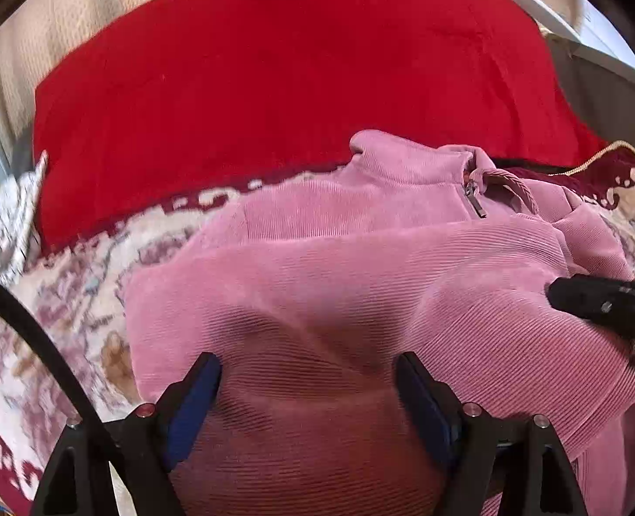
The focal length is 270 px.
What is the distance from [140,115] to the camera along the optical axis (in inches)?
13.05

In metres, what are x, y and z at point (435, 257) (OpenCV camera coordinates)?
(0.066, -0.001, 0.140)

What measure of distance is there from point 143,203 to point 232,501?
0.404m

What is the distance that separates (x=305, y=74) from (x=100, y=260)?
1.249ft

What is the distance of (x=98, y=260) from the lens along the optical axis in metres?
0.253

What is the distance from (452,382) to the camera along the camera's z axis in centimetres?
9.9

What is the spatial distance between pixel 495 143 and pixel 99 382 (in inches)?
22.31

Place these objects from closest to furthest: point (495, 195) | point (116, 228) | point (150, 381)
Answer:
point (150, 381), point (495, 195), point (116, 228)

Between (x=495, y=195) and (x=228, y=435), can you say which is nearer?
(x=228, y=435)

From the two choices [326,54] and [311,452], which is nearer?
[311,452]

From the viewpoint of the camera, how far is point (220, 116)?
1.105 ft

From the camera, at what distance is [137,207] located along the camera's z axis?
34.2 centimetres

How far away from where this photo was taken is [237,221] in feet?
0.777

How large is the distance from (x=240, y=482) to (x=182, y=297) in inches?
4.55

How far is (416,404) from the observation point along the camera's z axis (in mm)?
87

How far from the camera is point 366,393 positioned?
0.114 metres

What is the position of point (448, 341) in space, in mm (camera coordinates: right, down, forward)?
(63, 38, 112)

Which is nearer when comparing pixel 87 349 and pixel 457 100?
pixel 87 349

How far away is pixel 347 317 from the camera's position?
0.450ft

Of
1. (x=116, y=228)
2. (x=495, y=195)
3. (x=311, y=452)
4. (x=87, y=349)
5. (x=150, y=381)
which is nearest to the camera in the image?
(x=311, y=452)

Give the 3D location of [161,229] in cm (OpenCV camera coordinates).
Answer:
(-18.0, -3.7, 27.2)

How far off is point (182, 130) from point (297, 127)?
0.175 m

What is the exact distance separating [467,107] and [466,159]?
0.617 ft
